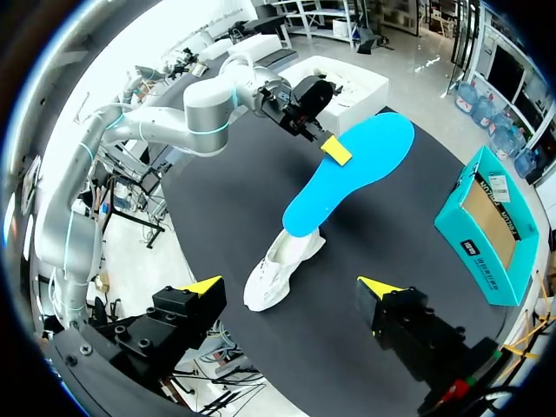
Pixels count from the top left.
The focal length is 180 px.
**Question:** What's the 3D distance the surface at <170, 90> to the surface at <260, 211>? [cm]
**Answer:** ~206.4 cm

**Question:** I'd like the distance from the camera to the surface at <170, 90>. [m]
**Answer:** Maybe 1.385 m.

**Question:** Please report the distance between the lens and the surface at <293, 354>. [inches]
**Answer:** I'd estimate 15.9 in.

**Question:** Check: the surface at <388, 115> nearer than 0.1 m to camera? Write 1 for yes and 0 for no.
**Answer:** 0

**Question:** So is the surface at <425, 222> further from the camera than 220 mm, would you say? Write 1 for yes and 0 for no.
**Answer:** 1

